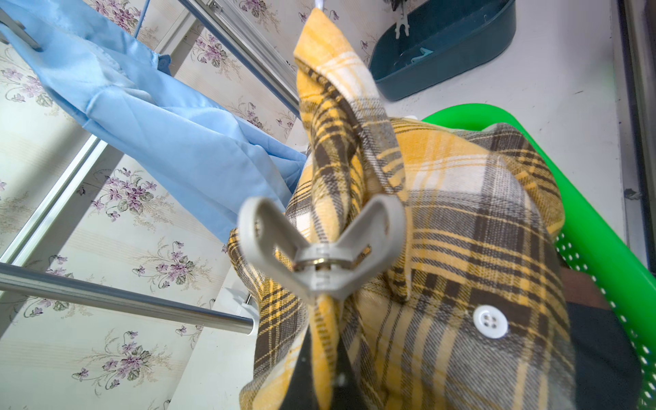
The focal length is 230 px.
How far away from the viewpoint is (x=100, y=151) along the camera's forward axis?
1.602 feet

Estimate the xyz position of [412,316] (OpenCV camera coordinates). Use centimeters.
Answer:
(4.5, 5.5, 11.9)

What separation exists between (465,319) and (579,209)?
12.0 cm

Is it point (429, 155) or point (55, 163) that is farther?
point (55, 163)

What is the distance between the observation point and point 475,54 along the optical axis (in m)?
0.36

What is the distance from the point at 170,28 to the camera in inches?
23.88

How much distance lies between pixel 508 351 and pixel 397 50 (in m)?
0.57

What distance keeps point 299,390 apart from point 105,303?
328 mm

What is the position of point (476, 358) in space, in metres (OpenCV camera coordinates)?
(0.066, 0.063, 0.099)

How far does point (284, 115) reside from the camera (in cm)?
82.8

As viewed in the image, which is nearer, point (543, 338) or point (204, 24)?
point (543, 338)

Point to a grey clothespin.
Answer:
(320, 248)

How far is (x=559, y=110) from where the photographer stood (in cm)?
27.1

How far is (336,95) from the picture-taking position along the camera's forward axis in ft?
0.33

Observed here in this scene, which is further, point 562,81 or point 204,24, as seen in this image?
point 204,24

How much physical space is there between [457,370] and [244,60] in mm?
435

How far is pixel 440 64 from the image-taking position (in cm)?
38.1

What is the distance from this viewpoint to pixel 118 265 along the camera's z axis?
1.747 feet
